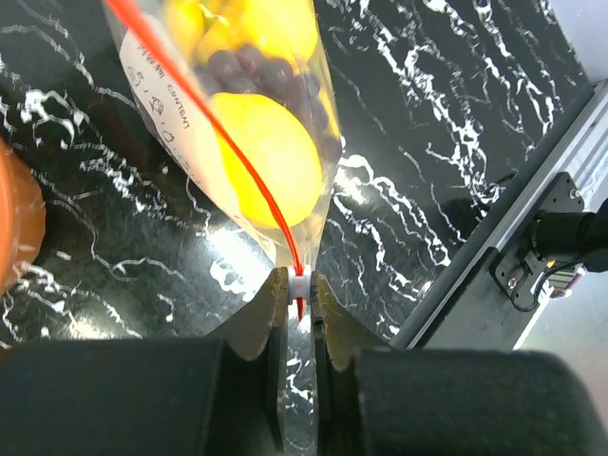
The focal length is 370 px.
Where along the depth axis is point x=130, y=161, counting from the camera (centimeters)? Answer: 30.2 cm
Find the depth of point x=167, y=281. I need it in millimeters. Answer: 316 mm
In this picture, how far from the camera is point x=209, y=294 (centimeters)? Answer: 33.0 cm
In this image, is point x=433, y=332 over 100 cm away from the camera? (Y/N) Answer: N
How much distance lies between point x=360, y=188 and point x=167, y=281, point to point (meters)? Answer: 0.211 m
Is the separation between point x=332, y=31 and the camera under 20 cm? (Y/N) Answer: N
